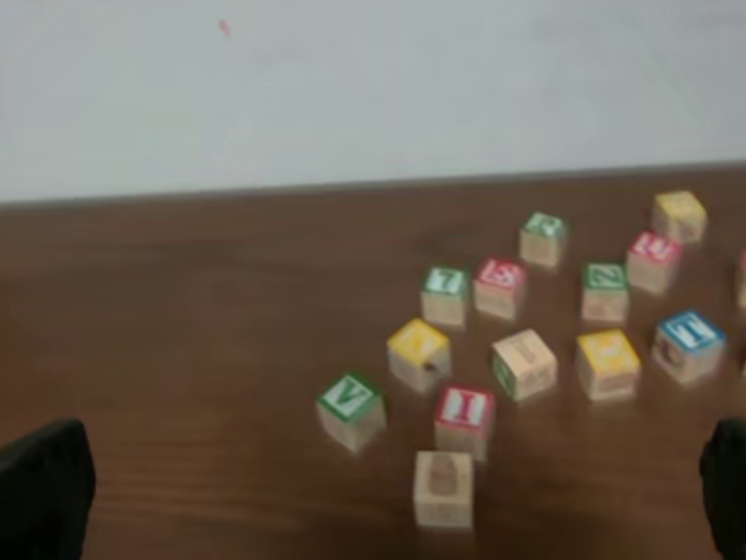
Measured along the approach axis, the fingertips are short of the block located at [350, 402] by 9.2in.
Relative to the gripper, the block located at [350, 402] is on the left.
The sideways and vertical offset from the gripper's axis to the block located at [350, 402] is 1.0in left and 7.7in down.
